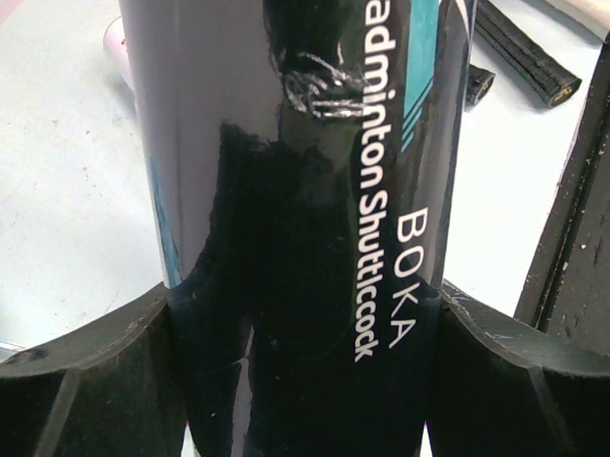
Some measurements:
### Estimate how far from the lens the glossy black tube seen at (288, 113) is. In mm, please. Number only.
66

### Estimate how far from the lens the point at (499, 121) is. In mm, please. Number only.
380

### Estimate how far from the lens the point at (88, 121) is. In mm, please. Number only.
489

